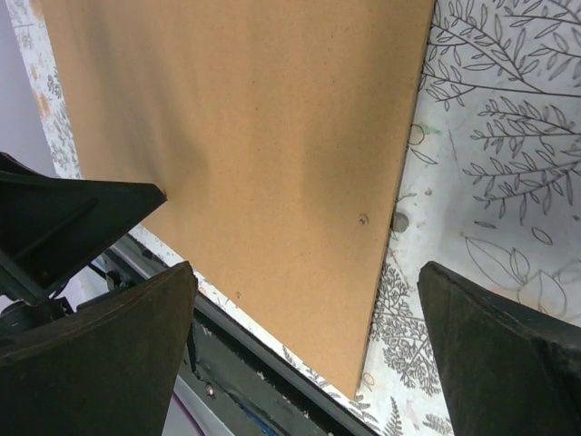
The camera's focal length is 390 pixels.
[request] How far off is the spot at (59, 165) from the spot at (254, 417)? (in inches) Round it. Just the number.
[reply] 17
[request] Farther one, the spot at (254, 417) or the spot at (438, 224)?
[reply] spot at (254, 417)
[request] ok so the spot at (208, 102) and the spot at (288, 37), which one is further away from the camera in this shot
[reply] spot at (208, 102)
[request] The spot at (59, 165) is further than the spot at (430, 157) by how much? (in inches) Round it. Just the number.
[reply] 16
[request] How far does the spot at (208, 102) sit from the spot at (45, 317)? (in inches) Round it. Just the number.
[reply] 11
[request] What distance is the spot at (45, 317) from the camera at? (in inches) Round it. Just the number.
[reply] 15
